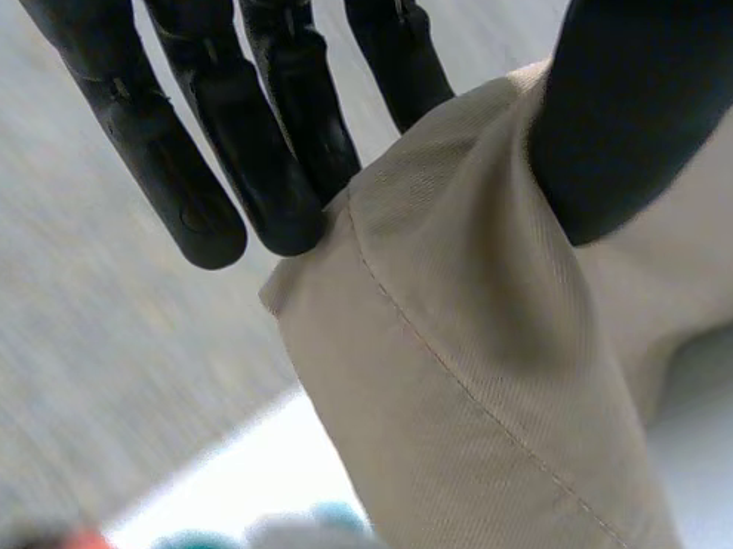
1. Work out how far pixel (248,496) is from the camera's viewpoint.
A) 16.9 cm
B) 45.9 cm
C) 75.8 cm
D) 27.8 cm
B
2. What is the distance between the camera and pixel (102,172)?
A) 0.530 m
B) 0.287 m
A
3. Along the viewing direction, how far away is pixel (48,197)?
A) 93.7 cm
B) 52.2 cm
B
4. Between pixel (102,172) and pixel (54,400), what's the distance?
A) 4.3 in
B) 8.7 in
B
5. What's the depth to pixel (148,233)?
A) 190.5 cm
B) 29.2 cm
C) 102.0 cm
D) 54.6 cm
D
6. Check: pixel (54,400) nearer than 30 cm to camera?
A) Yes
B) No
B
